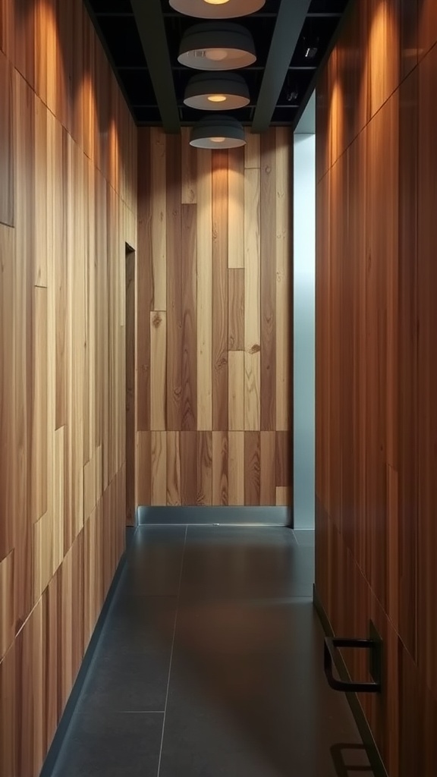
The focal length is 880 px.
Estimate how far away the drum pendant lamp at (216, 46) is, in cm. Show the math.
Edges: (179, 47), (255, 48)
Physical size ~ 37.1 cm
Size in pixels = sqrt((255 - 179)**2 + (48 - 47)**2) = 76 px
Distance from the camera = focal length * physical size / size in pixels = 880 * 37.1 / 76 = 429.6 cm
